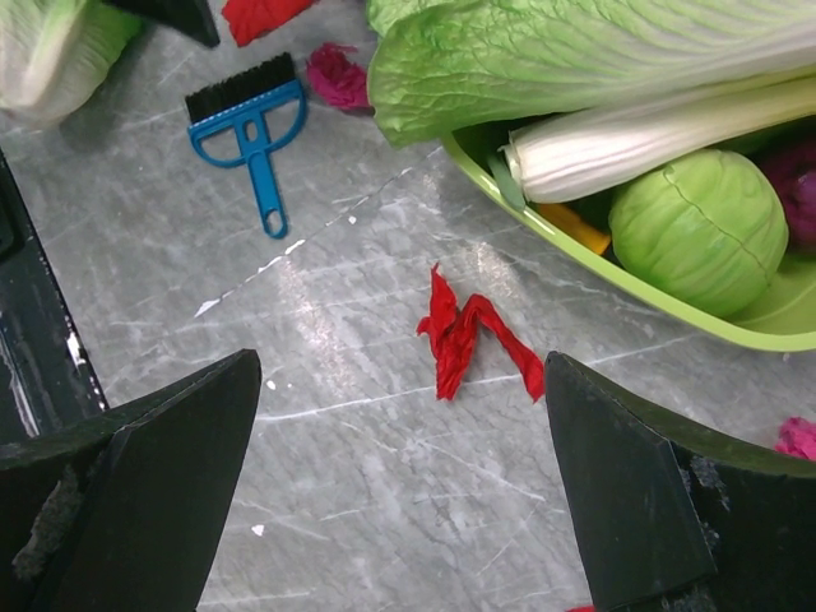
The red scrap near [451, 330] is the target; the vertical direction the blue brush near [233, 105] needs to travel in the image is down.
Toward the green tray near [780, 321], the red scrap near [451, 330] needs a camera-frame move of 0.188m to the right, 0.008m up and 0.057m back.
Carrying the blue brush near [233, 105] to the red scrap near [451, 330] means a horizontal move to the right in the frame.
